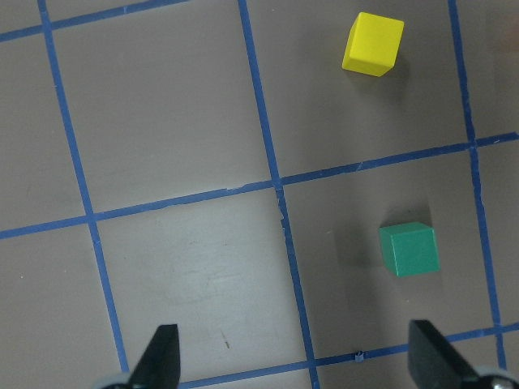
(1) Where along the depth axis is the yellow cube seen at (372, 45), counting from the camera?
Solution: 399 millimetres.
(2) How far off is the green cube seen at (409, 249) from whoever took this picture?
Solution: 422 millimetres.
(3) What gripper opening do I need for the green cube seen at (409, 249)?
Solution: 62 millimetres.
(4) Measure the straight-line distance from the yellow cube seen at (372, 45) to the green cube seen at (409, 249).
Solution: 226 millimetres.
